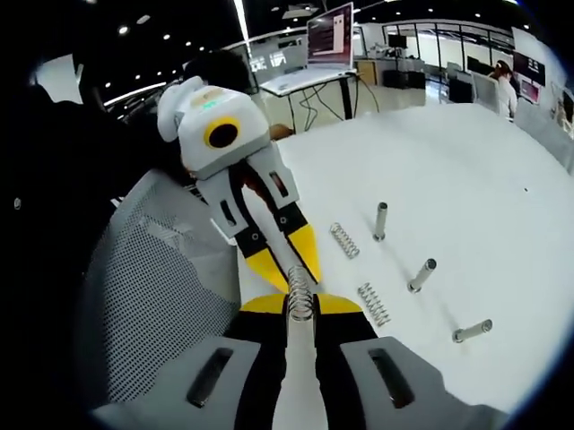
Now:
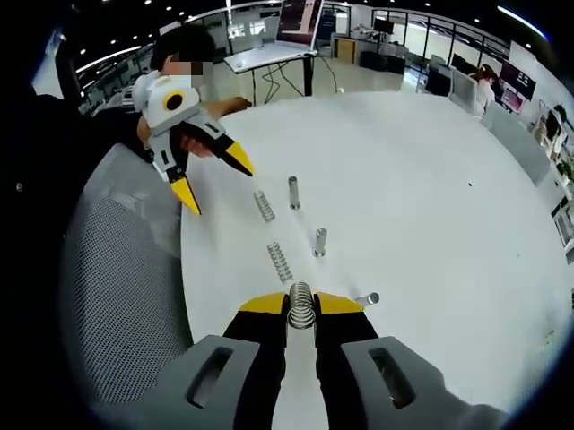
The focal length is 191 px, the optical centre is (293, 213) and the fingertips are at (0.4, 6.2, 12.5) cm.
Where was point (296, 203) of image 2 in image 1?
[380, 234]
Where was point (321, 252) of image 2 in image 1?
[417, 286]
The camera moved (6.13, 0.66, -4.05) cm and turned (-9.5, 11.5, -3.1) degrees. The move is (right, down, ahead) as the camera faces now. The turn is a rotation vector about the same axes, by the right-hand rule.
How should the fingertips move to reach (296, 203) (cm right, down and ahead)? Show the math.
Same point in image 1: (380, 234)
Lens distortion: too large to triangulate
Depth ~ 28.0 cm
Right of the camera = (x - centre x) * depth / focal length = (296 - 293) * 28.0 / 191 = 0.4 cm
Down from the camera = (y - centre y) * depth / focal length = (203 - 213) * 28.0 / 191 = -1.5 cm
From the fingertips = (right, down, depth) - fingertips = (0.4, -1.5, 28.0) - (0.4, 6.2, 12.5) = (0.0, -7.7, 15.5) cm
Would closing now pinch that exact spot? no
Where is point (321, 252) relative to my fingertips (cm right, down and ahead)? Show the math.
Same point in image 1: (417, 286)
Lens distortion: too large to triangulate
Depth ~ 23.3 cm
Right of the camera ~ 3.5 cm
Down from the camera ~ 4.9 cm
From the fingertips = (right, down, depth) - fingertips = (3.5, 4.9, 23.3) - (0.4, 6.2, 12.5) = (3.1, -1.3, 10.8) cm
Would closing now pinch that exact spot? no
